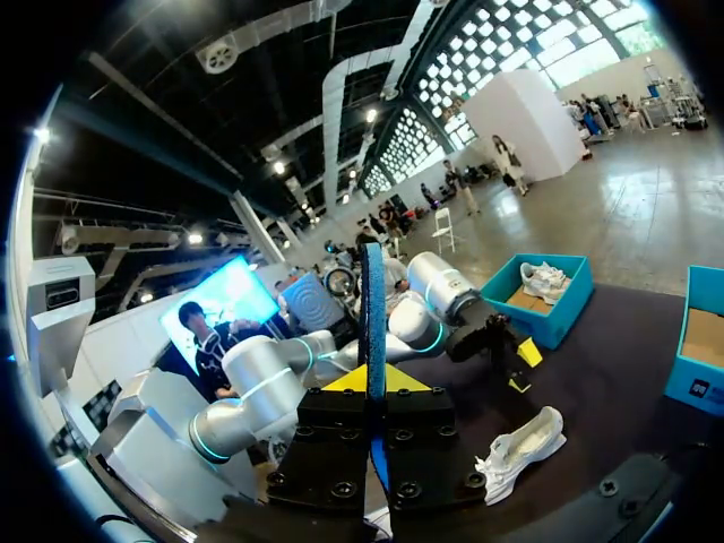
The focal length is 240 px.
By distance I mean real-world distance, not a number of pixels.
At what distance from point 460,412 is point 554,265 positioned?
619 mm

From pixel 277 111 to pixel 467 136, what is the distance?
542.8 centimetres

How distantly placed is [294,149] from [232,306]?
6006 mm

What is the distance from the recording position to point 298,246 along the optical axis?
277.93 inches

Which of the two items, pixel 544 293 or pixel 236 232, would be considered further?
pixel 236 232

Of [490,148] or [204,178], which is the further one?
[490,148]

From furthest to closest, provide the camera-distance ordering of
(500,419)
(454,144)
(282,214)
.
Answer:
(282,214), (454,144), (500,419)

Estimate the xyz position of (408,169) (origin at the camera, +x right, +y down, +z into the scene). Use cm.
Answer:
(106.9, -377.6, 759.5)

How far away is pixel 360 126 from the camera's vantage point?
678.7cm

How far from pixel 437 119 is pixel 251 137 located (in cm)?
555.0

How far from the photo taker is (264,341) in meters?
0.40

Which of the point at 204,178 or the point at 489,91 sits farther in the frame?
the point at 204,178

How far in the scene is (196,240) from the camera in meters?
5.39

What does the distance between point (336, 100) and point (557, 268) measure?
20.577ft

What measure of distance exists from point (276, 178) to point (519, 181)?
23.366 feet

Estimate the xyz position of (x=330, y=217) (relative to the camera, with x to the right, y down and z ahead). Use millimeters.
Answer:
(-1509, -1937, 7363)

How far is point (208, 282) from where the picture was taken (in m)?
1.73

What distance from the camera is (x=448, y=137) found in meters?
6.44

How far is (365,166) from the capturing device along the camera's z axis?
7.71 meters

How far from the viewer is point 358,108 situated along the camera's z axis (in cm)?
585.3

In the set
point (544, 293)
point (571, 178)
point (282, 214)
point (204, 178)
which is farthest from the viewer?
point (282, 214)

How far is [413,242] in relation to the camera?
614.5 cm

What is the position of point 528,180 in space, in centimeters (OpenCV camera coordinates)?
(372.7, -241.8, 467.1)
